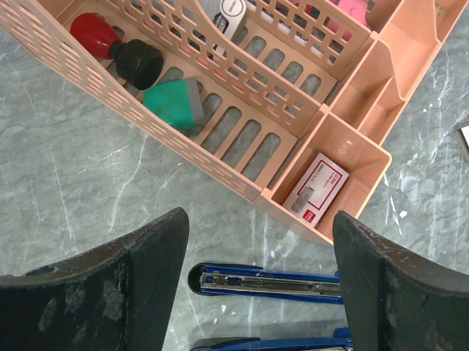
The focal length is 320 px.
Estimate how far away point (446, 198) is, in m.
0.343
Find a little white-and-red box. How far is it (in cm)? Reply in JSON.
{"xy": [322, 182], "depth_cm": 30.8}
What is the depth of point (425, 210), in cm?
33.8
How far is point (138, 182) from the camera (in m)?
0.300
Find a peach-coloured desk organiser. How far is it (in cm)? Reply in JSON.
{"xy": [332, 126], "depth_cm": 25.7}
